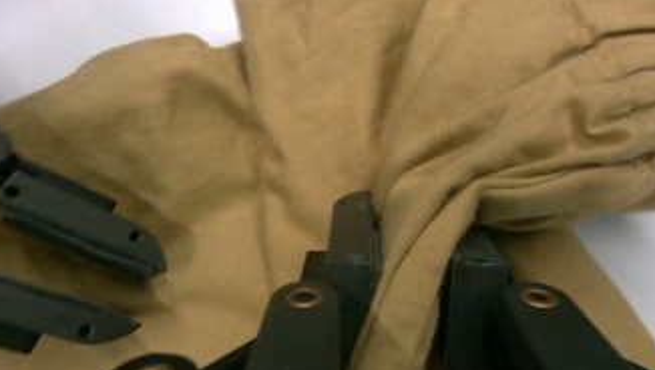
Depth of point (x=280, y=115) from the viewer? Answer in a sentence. From where the picture was taken, point (x=280, y=115) is about 10.0 cm away.
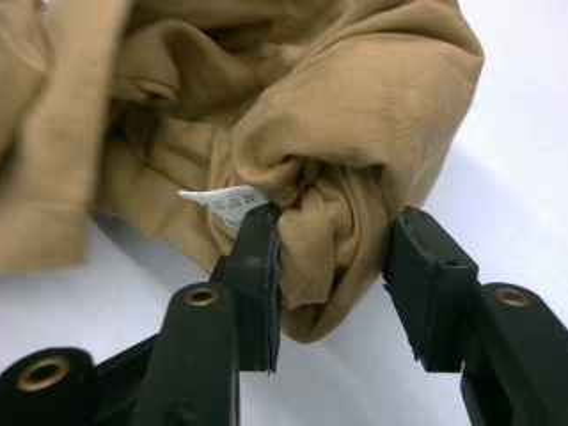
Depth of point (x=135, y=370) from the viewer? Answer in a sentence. From where the picture was taken, point (x=135, y=370) is about 6.7 cm away.
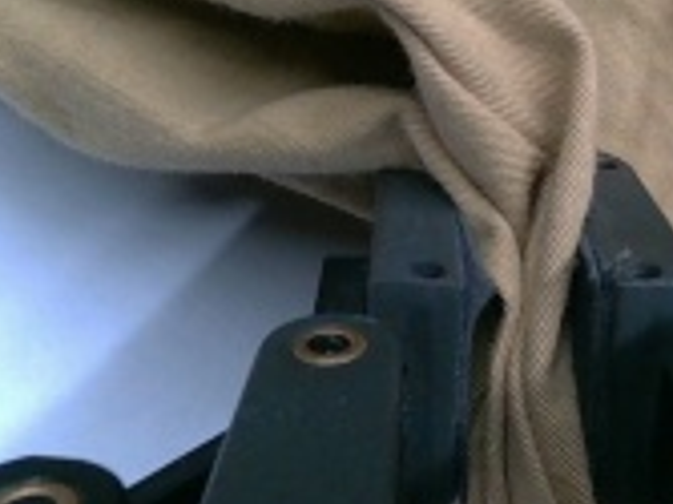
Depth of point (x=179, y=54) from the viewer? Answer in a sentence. From where the picture was taken, point (x=179, y=54) is about 9.7 cm away.
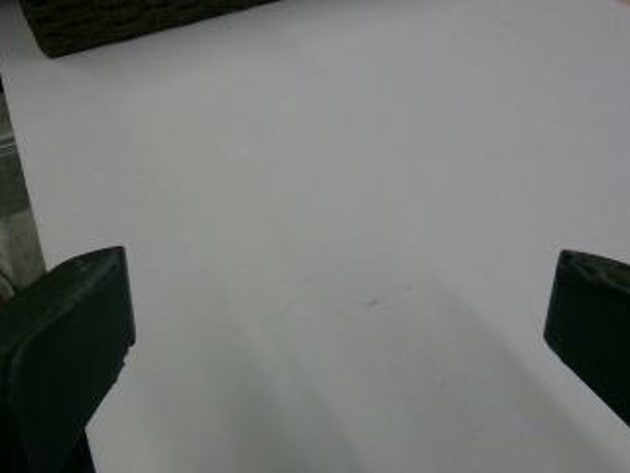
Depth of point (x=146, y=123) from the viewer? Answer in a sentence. From where the picture was taken, point (x=146, y=123) is about 26.4 cm away.
